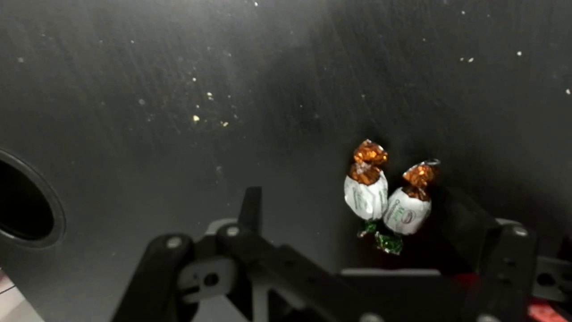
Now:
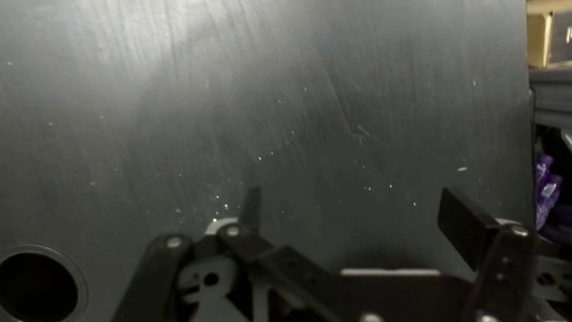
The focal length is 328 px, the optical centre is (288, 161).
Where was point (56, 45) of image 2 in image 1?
out of view
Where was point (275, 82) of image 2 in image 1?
out of view
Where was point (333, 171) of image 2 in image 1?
[402, 30]
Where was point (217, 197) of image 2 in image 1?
[198, 83]
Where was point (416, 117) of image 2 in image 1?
out of view
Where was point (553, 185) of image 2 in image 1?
out of view
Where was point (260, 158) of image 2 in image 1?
[262, 8]
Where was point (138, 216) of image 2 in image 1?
[94, 112]
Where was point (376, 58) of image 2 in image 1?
out of view
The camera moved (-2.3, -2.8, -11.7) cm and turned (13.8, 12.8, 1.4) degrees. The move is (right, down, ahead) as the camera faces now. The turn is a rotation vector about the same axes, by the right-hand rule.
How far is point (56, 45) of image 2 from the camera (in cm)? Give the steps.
Match in image 1: out of view, so can't triangulate
Depth ≈ 24.1 cm
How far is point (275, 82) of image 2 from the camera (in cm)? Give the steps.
Match in image 1: out of view, so can't triangulate
Depth ≈ 25.2 cm
